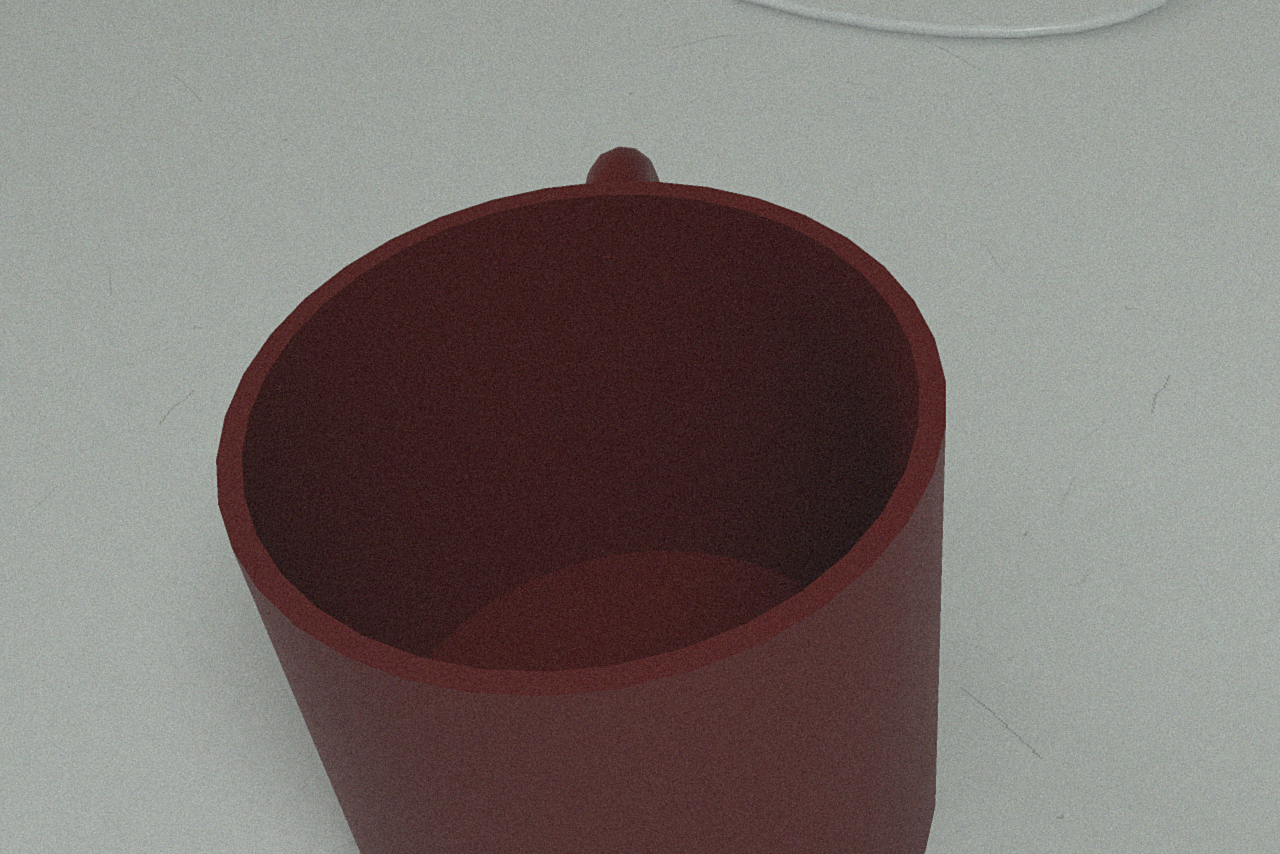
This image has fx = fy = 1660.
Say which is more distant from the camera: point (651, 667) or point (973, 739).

point (973, 739)

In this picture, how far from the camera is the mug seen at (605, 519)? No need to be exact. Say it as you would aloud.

twenty-seven centimetres

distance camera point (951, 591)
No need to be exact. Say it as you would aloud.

twenty-six centimetres

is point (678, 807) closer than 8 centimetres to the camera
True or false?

false

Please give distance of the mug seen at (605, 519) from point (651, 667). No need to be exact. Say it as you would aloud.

ten centimetres

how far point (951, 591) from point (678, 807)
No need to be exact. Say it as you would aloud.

ten centimetres

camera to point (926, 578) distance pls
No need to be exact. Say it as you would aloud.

nineteen centimetres

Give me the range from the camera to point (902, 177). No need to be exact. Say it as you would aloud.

thirty-four centimetres

